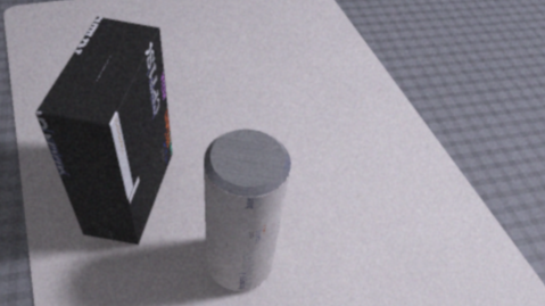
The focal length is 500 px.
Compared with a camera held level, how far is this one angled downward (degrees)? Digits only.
49
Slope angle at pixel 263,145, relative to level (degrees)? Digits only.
0
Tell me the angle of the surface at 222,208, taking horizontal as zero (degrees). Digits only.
90
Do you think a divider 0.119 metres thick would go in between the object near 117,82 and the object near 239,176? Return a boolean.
false
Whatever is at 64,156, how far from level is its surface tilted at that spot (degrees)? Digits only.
90
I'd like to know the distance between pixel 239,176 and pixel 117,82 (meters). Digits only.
0.104
